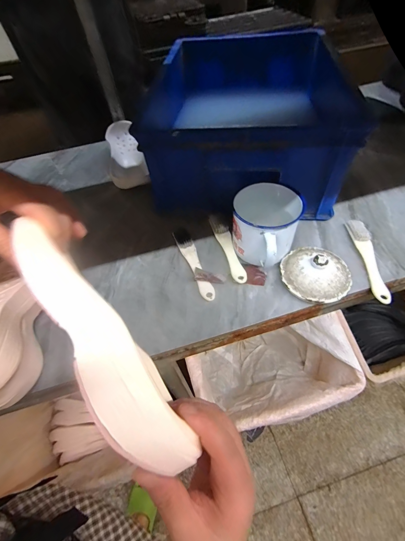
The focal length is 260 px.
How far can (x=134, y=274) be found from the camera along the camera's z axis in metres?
0.448

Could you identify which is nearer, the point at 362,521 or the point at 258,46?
the point at 258,46

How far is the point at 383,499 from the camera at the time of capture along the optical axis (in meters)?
0.966

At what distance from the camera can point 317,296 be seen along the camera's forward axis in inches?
14.78

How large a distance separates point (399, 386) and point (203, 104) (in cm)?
140.5

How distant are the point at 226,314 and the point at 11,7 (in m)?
1.352

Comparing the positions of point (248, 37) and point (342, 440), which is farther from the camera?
point (342, 440)

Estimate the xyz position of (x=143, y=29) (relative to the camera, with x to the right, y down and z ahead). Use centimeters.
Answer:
(-25.9, -106.5, 115.7)

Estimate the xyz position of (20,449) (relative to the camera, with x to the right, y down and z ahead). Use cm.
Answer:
(-56.4, 55.2, 80.7)

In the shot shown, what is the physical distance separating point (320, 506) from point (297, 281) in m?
1.066

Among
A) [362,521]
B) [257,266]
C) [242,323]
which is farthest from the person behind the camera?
[362,521]

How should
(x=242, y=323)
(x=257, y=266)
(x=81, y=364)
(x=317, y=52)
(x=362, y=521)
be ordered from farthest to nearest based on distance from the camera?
(x=362, y=521)
(x=317, y=52)
(x=257, y=266)
(x=242, y=323)
(x=81, y=364)

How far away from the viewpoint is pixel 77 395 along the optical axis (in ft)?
3.465

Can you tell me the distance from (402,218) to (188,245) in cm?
39.7

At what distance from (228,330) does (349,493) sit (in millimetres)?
1089

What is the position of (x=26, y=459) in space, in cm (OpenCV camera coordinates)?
(-55.5, 59.6, 82.4)

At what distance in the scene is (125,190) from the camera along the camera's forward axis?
59.1 centimetres

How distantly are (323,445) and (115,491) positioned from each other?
85.8 cm

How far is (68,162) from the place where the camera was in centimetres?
69.1

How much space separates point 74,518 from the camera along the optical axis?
1.320ft

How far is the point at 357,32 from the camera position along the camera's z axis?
164.9 cm

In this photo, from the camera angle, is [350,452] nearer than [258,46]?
No

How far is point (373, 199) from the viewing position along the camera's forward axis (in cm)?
51.4
